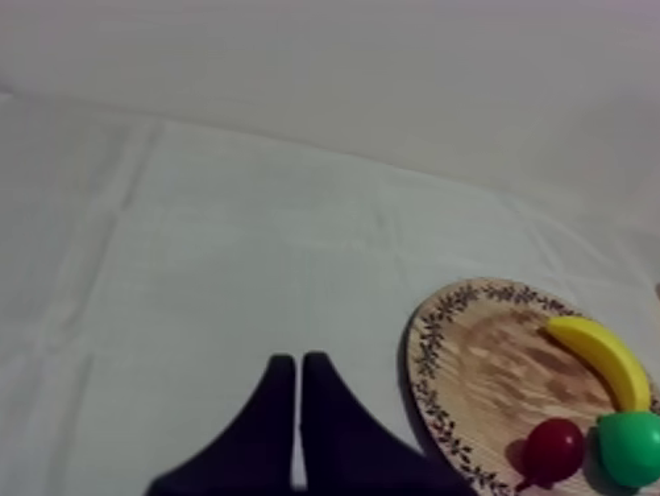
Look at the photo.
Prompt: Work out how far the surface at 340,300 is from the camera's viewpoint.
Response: ~45.0cm.

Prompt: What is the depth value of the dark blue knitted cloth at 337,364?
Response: No dark blue knitted cloth in view.

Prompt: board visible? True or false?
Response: True.

